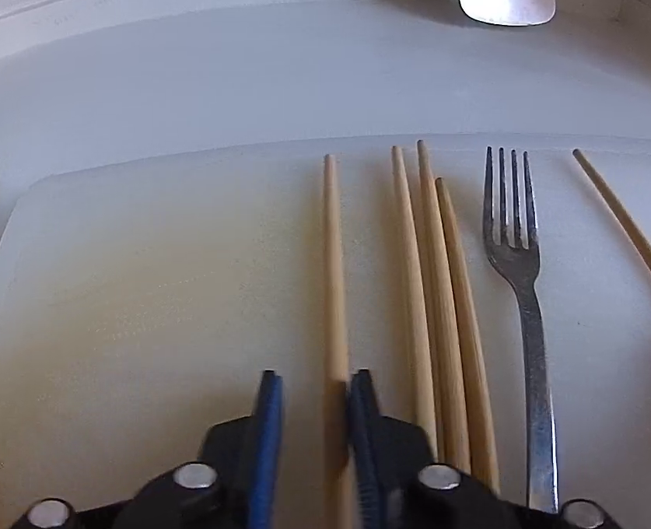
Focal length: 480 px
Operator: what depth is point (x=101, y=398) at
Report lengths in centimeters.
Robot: 12.9 cm
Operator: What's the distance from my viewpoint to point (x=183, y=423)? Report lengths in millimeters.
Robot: 126 mm
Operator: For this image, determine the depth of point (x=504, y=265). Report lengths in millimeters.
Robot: 162 mm
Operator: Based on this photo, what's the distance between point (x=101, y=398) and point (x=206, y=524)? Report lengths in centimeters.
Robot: 7.7 cm
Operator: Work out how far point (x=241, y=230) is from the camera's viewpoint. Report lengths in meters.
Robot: 0.176 m
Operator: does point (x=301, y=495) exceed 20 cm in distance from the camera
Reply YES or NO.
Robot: NO
